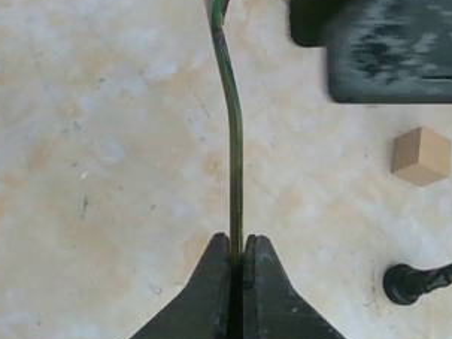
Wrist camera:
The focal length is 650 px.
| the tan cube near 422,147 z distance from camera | 15.1 inches. |
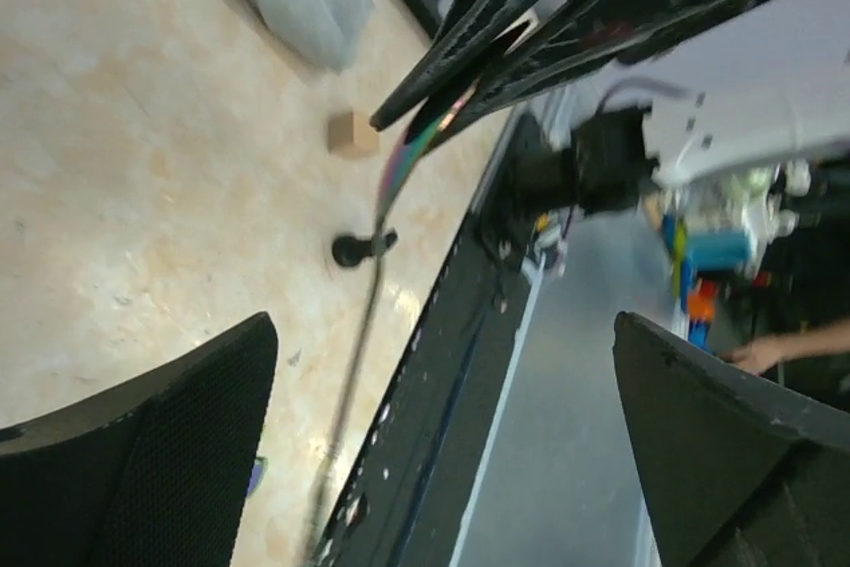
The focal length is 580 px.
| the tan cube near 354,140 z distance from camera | 15.1 inches. |
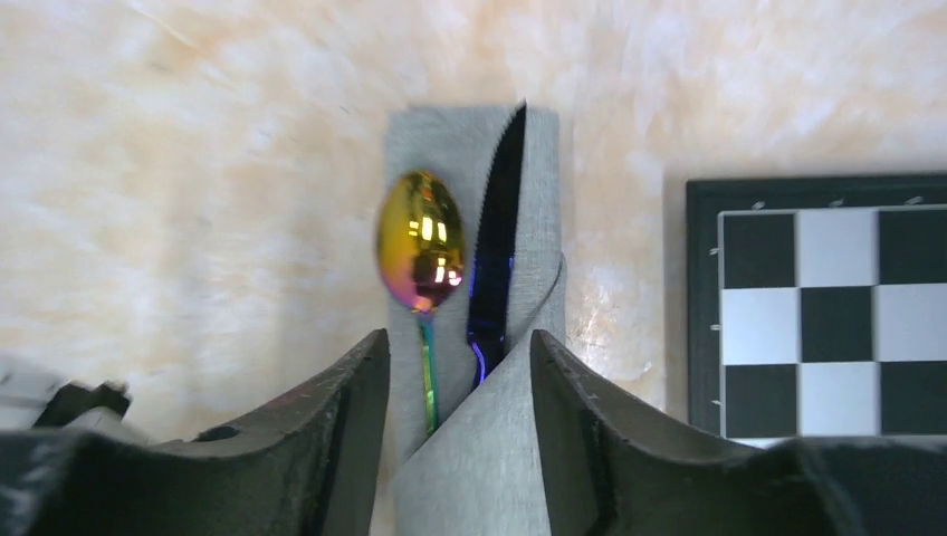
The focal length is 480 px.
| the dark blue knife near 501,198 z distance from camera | 9.1 inches. |
